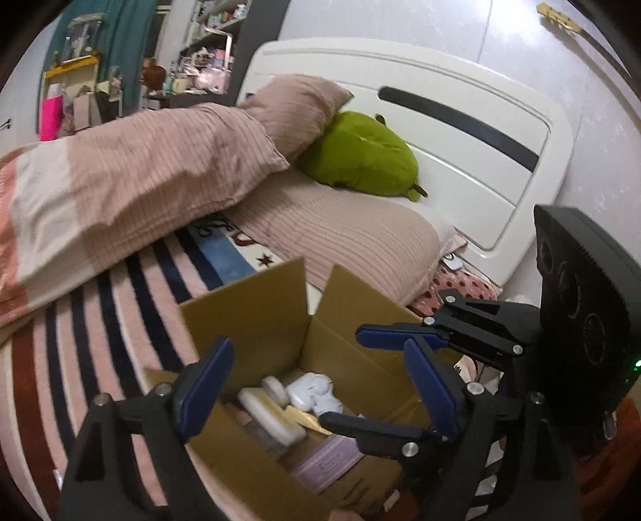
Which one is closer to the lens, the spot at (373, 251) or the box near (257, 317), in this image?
The box near (257, 317)
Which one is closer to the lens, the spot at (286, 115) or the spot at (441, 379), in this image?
The spot at (441, 379)
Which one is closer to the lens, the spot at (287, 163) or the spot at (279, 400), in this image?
The spot at (279, 400)
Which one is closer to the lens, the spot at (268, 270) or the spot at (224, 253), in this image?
The spot at (268, 270)
